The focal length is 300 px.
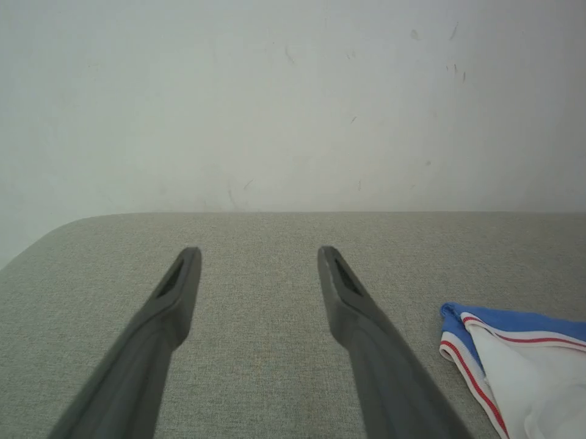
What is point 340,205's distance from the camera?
651 millimetres

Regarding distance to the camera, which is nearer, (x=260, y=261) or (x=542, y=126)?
(x=260, y=261)

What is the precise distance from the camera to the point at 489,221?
1.537 ft

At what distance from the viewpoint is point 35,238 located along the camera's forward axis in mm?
687

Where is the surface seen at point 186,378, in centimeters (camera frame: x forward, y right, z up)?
(23.0, -8.2, -12.3)

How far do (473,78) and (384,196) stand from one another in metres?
0.26

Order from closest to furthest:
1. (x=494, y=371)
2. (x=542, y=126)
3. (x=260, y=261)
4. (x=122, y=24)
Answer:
1. (x=494, y=371)
2. (x=260, y=261)
3. (x=122, y=24)
4. (x=542, y=126)

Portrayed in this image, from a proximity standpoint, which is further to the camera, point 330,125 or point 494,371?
point 330,125

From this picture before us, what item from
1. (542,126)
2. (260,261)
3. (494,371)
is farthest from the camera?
(542,126)

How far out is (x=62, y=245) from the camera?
16.32 inches

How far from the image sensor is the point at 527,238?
1.374ft

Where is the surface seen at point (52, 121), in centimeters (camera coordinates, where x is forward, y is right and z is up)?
(54.7, -47.2, 19.2)

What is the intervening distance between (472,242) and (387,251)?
0.384 ft

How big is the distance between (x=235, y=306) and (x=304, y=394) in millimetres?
104

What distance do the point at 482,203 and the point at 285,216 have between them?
0.44m

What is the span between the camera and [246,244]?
15.66 inches

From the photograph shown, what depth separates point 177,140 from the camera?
22.60 inches

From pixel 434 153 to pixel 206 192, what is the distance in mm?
461

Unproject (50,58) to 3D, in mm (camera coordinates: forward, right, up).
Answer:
(490, -432, 289)

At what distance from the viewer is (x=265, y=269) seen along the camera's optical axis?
344 mm

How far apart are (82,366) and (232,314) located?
0.427 ft

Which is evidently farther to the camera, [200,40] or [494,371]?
[200,40]

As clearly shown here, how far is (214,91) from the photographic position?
0.53 m
